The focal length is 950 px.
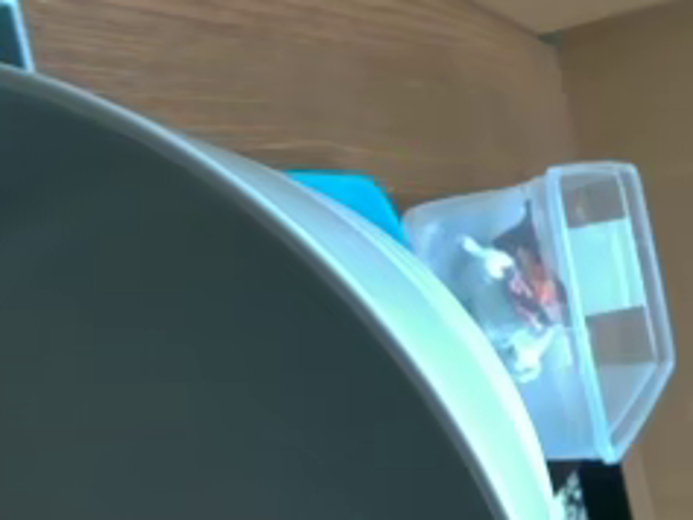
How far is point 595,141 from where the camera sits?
1.11m

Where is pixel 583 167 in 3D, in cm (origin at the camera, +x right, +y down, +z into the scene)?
(15.8, -6.2, 62.4)

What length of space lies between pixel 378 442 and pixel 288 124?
0.41 meters

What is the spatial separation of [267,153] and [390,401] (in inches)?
14.98

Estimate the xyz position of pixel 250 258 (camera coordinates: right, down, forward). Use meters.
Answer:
(-0.011, 0.000, 0.117)

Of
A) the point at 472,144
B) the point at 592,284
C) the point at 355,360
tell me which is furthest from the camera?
the point at 592,284

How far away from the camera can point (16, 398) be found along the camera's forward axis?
0.13 metres

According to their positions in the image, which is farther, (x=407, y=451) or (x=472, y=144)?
(x=472, y=144)

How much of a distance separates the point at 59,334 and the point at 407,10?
0.61 meters

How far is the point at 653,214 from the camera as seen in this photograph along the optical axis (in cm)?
109.2

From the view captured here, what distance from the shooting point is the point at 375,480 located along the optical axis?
0.12 m

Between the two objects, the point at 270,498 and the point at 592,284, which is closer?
the point at 270,498

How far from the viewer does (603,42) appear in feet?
3.60

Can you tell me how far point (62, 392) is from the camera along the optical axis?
0.434ft

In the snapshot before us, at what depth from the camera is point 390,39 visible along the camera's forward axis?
2.165ft

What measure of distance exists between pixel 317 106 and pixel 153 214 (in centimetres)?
43.1

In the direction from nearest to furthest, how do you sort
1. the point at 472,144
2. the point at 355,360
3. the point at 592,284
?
the point at 355,360, the point at 472,144, the point at 592,284

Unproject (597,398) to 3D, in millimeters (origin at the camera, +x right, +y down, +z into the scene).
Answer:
(148, 82, 545)

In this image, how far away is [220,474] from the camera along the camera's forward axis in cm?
12.9

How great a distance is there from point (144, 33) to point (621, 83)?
2.594ft

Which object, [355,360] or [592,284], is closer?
[355,360]

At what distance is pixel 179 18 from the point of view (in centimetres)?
44.6

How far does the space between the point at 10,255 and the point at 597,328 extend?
0.76 meters
